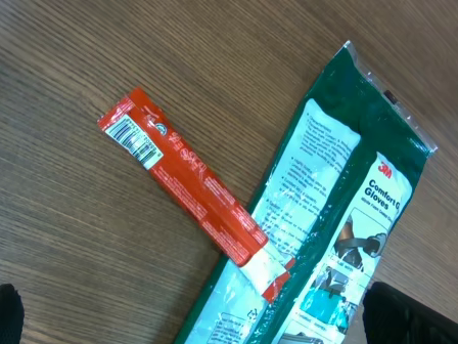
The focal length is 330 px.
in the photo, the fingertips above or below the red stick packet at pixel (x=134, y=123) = Below.
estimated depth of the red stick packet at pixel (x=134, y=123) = 8 inches.
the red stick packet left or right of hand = Left.
